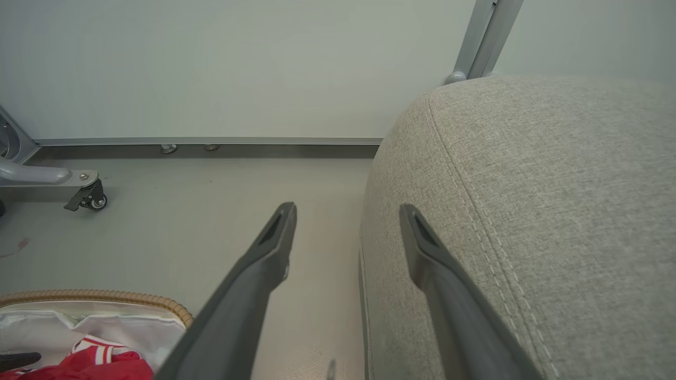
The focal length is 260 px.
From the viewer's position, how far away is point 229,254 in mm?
489

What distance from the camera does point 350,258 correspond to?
1.604 feet

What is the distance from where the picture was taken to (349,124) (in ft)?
1.914

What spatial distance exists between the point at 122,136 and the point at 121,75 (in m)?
0.163

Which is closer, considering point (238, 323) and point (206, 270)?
point (238, 323)

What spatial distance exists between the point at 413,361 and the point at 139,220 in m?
0.600

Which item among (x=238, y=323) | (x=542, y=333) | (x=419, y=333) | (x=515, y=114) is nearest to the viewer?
(x=238, y=323)

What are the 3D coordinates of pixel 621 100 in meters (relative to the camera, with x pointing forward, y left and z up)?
(0.190, -0.223, 0.070)

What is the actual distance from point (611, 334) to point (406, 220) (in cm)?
9.4

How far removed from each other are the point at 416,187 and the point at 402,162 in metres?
0.036

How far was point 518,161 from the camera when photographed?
6.32 inches

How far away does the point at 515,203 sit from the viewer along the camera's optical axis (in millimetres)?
144

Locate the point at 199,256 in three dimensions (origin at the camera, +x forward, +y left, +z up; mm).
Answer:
(483, 257, -125)

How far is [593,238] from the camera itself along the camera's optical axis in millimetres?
119

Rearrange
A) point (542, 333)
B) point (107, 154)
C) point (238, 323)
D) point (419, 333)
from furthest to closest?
point (107, 154), point (419, 333), point (542, 333), point (238, 323)

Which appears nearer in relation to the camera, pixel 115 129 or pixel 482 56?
pixel 482 56

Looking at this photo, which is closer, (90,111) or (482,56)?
(482,56)

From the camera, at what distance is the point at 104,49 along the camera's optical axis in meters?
0.445

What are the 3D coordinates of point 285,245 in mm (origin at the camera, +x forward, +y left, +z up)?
(91, 18, -20)

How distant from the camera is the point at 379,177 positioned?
0.871ft

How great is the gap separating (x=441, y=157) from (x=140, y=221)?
23.68 inches

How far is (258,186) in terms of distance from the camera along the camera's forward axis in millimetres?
607

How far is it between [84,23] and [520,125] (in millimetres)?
651
